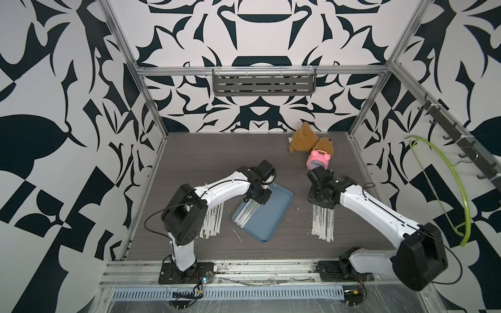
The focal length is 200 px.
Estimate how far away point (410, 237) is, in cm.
42.3
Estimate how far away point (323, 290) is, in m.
0.725
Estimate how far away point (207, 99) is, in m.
1.091
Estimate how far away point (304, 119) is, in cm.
121.2
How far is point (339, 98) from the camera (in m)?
1.092
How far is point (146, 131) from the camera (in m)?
1.074
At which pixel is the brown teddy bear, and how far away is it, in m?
(305, 139), 1.076 m
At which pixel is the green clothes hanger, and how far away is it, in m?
(410, 138), 0.816 m
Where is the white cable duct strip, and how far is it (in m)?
(203, 293), 0.719 m
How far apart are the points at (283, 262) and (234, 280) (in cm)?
20.0
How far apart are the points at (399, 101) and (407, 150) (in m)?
0.231
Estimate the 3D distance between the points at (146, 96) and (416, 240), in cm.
118.0
